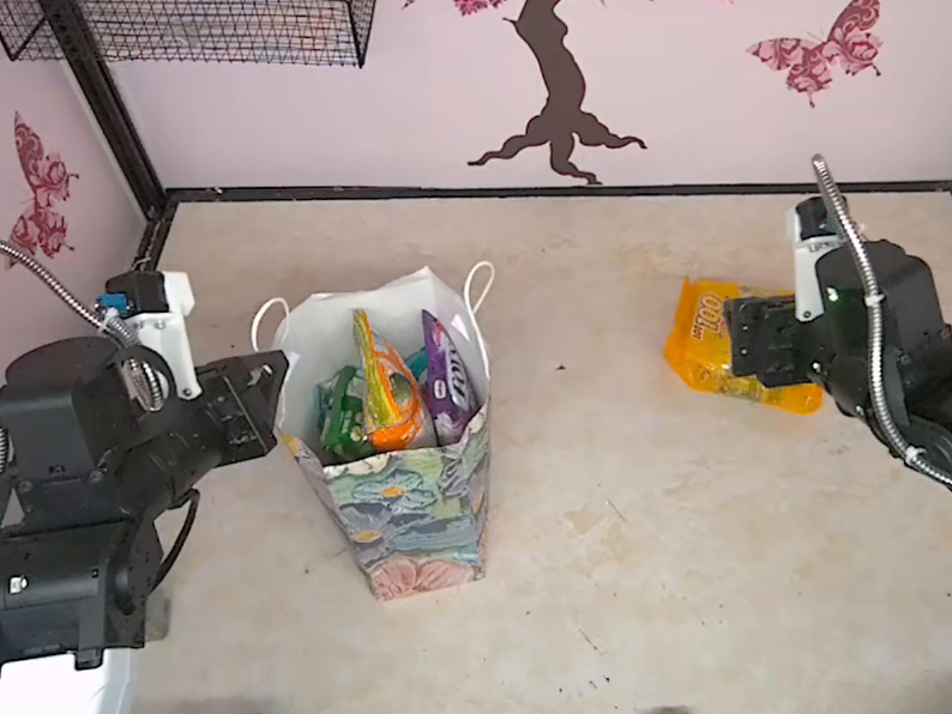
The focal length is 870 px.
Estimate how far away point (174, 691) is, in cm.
81.8
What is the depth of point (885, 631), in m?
0.86
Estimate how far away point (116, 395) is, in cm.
49.3
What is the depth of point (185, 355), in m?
0.58
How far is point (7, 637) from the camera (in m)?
0.43
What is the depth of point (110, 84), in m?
1.09
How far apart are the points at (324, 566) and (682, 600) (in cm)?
36.6
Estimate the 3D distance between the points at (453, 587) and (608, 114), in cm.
64.6
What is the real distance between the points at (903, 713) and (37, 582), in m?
0.75
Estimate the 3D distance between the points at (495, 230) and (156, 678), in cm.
65.7
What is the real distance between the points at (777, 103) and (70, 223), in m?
0.92
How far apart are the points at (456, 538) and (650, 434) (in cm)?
29.0
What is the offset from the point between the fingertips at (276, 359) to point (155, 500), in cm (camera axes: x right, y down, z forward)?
-2.8, 6.9, -15.7
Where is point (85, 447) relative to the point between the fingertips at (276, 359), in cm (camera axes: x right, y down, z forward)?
-3.9, 2.5, -21.8
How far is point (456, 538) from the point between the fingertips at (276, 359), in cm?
25.0
